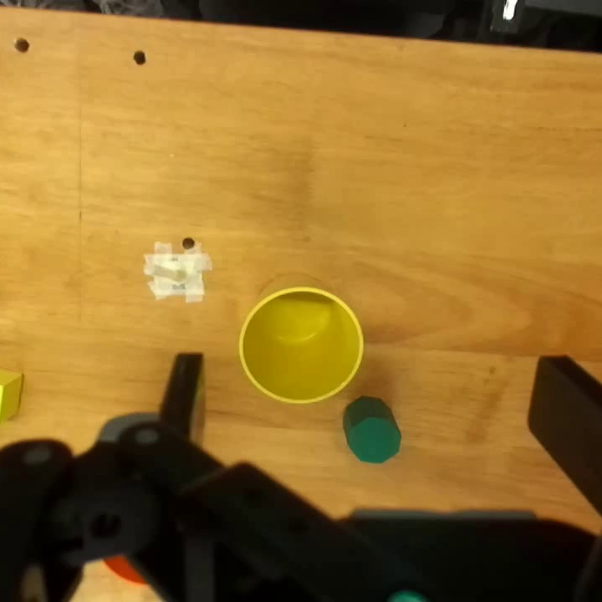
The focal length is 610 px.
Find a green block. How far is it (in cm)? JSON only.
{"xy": [372, 433], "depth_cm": 45.0}
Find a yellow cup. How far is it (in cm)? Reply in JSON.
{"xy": [302, 335], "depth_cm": 46.8}
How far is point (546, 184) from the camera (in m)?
0.43
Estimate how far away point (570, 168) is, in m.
0.43
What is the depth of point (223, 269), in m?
0.46
